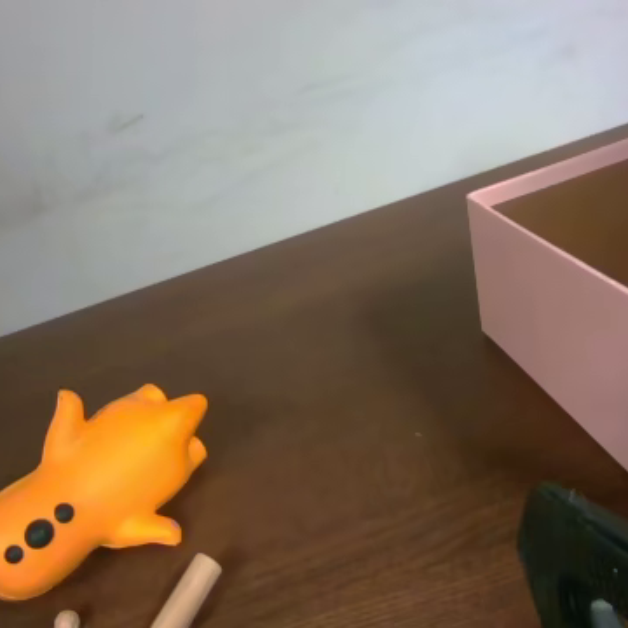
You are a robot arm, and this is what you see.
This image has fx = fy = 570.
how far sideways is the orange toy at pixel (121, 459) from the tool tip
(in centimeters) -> 7.3 cm left
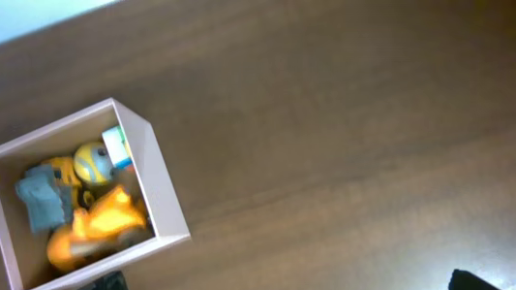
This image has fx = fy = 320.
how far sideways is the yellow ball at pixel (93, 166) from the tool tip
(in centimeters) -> 26.0 cm left
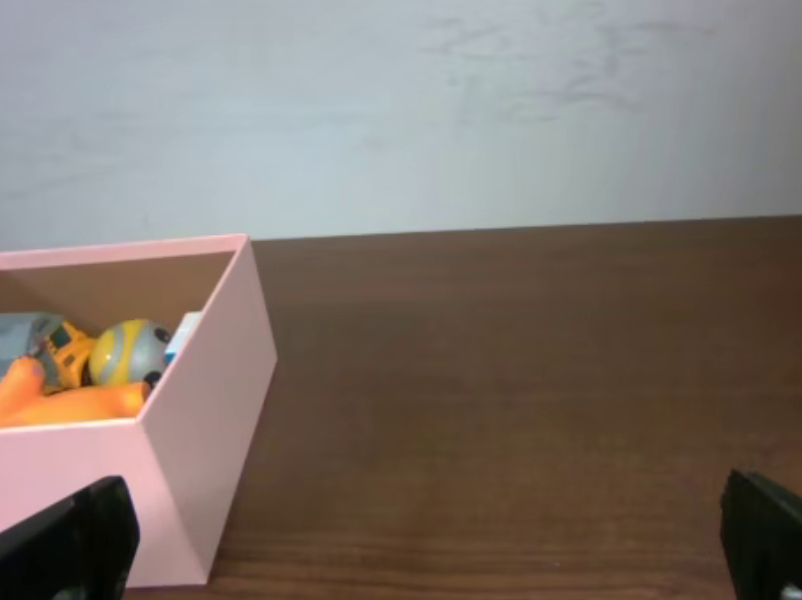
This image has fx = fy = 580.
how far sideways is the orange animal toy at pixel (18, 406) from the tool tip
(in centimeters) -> 20.1 cm left
